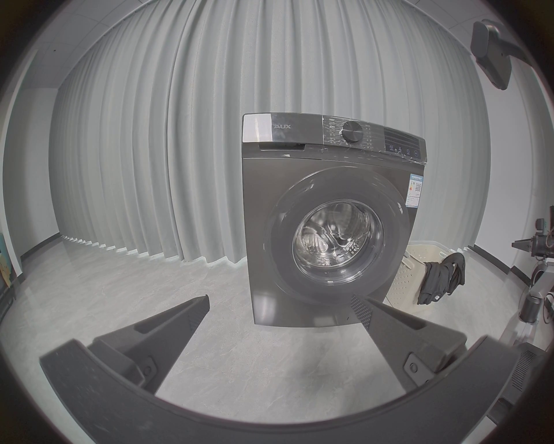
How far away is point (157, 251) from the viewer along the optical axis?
1101mm

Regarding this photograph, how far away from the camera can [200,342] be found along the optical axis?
511mm

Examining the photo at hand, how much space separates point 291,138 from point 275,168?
8.9cm

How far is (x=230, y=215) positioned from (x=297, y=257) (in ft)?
2.15

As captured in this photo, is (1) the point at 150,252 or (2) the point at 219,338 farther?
(1) the point at 150,252

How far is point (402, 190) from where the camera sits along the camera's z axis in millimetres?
383

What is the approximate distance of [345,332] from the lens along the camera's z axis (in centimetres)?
57.6

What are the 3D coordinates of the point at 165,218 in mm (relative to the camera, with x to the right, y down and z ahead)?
(-847, -27, 988)

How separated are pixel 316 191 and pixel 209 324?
30.01 inches

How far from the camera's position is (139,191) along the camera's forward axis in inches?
35.50

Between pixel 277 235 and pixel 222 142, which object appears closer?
pixel 277 235

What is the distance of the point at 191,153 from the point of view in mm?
841

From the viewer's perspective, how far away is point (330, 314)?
1.868ft

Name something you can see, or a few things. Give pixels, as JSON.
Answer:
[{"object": "wide curved bar", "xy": [278, 424]}]

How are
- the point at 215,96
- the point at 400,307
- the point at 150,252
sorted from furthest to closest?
the point at 150,252 → the point at 215,96 → the point at 400,307

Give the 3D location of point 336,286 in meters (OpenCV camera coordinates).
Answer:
(0.210, 0.228, 0.481)

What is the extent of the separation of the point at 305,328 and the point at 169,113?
1476 millimetres

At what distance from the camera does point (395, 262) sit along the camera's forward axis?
0.42 metres
